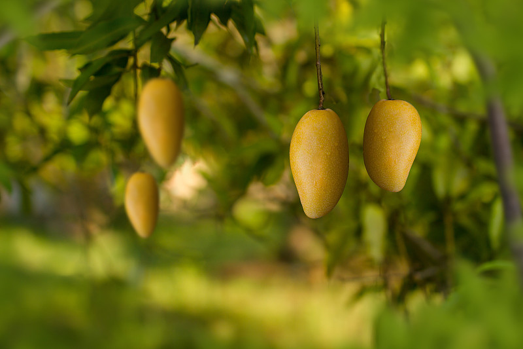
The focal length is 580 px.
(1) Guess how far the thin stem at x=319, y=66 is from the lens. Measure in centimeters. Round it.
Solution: 72 centimeters.
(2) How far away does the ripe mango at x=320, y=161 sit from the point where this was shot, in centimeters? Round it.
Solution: 74 centimeters.
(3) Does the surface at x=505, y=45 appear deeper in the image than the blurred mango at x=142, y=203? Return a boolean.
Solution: False
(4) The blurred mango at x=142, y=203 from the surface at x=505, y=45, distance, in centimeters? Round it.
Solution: 54 centimeters.
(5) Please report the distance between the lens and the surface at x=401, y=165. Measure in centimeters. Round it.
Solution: 76 centimeters.
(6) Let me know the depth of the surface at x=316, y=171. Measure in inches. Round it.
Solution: 29 inches.
